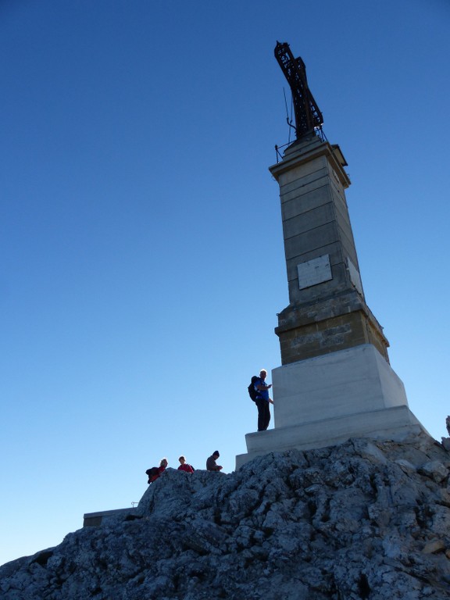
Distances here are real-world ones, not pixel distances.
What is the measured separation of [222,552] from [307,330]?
187 inches

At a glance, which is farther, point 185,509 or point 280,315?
point 280,315

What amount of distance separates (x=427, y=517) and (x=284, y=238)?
21.8 ft

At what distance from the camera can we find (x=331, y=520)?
222 inches

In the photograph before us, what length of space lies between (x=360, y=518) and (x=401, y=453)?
1.69m

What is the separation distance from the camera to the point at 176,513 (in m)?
6.62

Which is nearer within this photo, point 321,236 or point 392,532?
point 392,532

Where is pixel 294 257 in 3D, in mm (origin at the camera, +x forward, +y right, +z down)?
(10609, 1443, -879)

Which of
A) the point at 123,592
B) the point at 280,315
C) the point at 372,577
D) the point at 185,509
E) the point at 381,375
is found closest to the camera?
the point at 372,577

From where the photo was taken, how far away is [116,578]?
5750 mm

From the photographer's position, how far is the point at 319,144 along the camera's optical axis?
37.8 ft

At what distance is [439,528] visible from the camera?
5223mm

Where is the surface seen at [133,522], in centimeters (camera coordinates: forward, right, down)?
(658, -117, 285)

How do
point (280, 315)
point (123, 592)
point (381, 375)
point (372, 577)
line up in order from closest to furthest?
point (372, 577) < point (123, 592) < point (381, 375) < point (280, 315)

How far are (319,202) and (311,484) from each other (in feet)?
20.7

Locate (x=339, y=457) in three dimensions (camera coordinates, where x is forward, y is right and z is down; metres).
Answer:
(6.89, 1.54, 2.11)

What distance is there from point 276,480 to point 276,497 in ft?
0.86

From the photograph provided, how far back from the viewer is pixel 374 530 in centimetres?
529

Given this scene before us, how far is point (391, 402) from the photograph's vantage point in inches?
329

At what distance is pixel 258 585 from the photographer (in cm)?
494

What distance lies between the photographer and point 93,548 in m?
6.23

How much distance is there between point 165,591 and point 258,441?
3.41 m

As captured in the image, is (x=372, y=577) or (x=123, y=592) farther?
(x=123, y=592)
